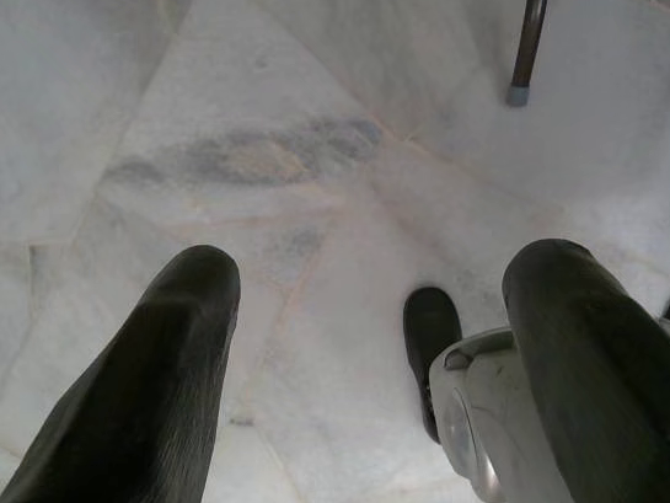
How far does the marble floor seen at (x=186, y=114) lie from the point of view of this shot? Round it. Answer in a sentence.

Relative to the camera, the marble floor seen at (x=186, y=114) sits at a depth of 26 inches.

How far away does the surface at (x=583, y=236) sit from the point where this was shot? Round it. Answer in a sentence.

The estimated depth of the surface at (x=583, y=236) from the camera is 24 inches.

Along the optical axis, what's the offset from the surface at (x=496, y=498) to the surface at (x=467, y=205)? Round it. Answer in a sentence.

The surface at (x=467, y=205) sits deeper in the scene than the surface at (x=496, y=498), by 14 inches.

Taking depth into account, what's the distance between the surface at (x=328, y=170) and the marble floor seen at (x=186, y=114)? Round it. Answer in a sentence.

The straight-line distance between the surface at (x=328, y=170) and the marble floor seen at (x=186, y=114) is 8 inches.

Estimate the camera's range to the surface at (x=278, y=367). Round it. Answer in a sentence.

Judging by eye, the surface at (x=278, y=367) is 25 inches from the camera.

The surface at (x=641, y=241) is how far from the surface at (x=278, y=367)? Round it. Answer in a sentence.

The surface at (x=641, y=241) lies at a distance from the surface at (x=278, y=367) of about 18 inches.

If you measured straight from the surface at (x=432, y=451) to the surface at (x=467, y=205) with a ruler, what would you get? Round it. Answer in a sentence.

The direct distance between the surface at (x=432, y=451) and the surface at (x=467, y=205) works out to 12 inches.

